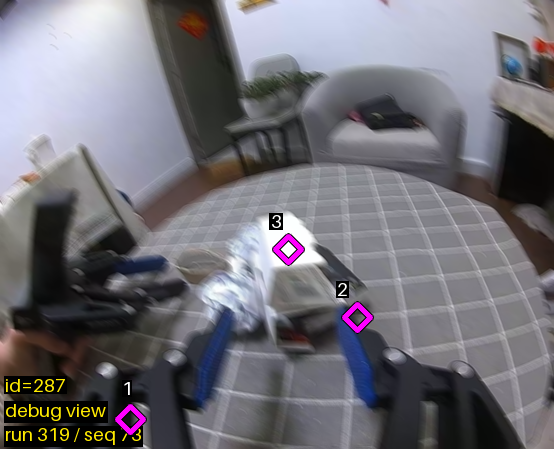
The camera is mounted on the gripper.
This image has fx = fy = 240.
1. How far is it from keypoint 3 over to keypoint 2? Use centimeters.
8.2 cm
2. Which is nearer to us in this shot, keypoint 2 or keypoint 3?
keypoint 3
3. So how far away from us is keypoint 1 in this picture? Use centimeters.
4.9 cm
